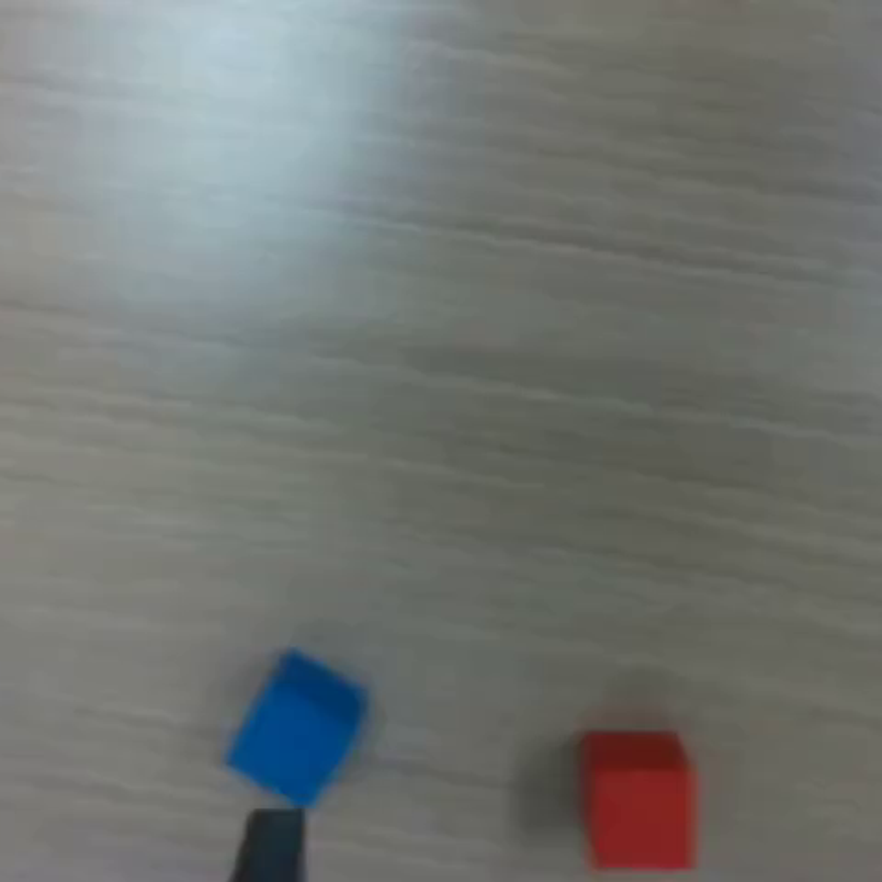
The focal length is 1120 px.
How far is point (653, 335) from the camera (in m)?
0.288
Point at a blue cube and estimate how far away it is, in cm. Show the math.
Location: (296, 735)
Opposite edges: (267, 787), (334, 671)
Size in pixels = √((334 − 267)² + (787 − 671)²) = 134 px
Real size ≈ 3.4 cm
Distance = focal length × real size / size in pixels = 1120 × 3.4 / 134 = 28.4 cm
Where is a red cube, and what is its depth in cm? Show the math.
Location: (640, 772)
Opposite edges: (585, 801), (695, 801)
Size in pixels = 695 − 585 = 110 px
Real size ≈ 2.6 cm
Distance = focal length × real size / size in pixels = 1120 × 2.6 / 110 = 26.5 cm
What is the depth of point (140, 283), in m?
0.294
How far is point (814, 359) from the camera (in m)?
0.287
